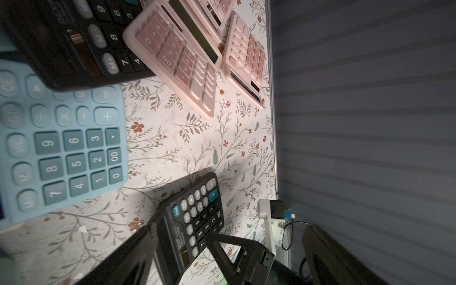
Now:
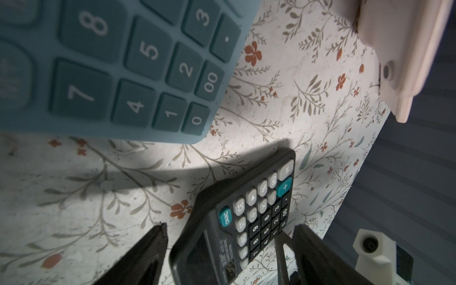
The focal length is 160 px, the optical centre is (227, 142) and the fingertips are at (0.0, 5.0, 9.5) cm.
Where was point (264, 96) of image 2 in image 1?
[157, 141]
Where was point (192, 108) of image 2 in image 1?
[110, 171]
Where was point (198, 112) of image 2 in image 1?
[114, 171]
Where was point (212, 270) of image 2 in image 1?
[173, 253]
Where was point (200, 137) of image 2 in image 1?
[123, 181]
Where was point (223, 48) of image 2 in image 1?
[113, 140]
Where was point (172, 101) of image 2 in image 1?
[97, 174]
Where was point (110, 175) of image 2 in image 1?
[82, 222]
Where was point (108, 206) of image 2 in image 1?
[87, 239]
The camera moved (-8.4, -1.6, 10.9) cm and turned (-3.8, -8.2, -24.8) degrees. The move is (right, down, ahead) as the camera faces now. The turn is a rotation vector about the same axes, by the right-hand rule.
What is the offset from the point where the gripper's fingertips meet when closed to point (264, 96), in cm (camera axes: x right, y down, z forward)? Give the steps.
In image 1: (157, 141)
Lens distortion: small
With the camera's turn undone = (157, 141) rotated by (3.8, 8.2, 24.8) degrees = (190, 108)
Shift in x = 190 - 264 = -74 px
Pixels from centre = 190 - 227 = -37 px
Depth = (focal length * move right - pixels from centre * move ahead) / shift = (160 * (-8.4) - (-37) * 10.9) / (-74) = (-1344 - (-403.3)) / (-74) = -940.7 / (-74) = 12.7 cm
Right of the camera ~ 2.9 cm
Down from the camera ~ -3.4 cm
Offset = (right, down, depth) - fingertips = (2.9, -3.4, 12.7) - (0.0, 5.0, 9.5) = (2.9, -8.4, 3.2) cm
Between the fingers? no
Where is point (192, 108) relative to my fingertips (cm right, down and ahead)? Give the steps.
In image 1: (110, 171)
Lens distortion: small
With the camera's turn undone = (110, 171) rotated by (3.8, 8.2, 24.8) degrees = (142, 116)
Shift in x = 142 - 192 = -50 px
Pixels from centre = 142 - 227 = -85 px
Depth = (focal length * move right - pixels from centre * move ahead) / shift = (160 * (-8.4) - (-85) * 10.9) / (-50) = (-1344 - (-926.5)) / (-50) = -417.5 / (-50) = 8.3 cm
Right of the camera ~ -1.8 cm
Down from the camera ~ -1.6 cm
Offset = (right, down, depth) - fingertips = (-1.8, -1.6, 8.3) - (0.0, 5.0, 9.5) = (-1.8, -6.6, -1.2) cm
Between the fingers? no
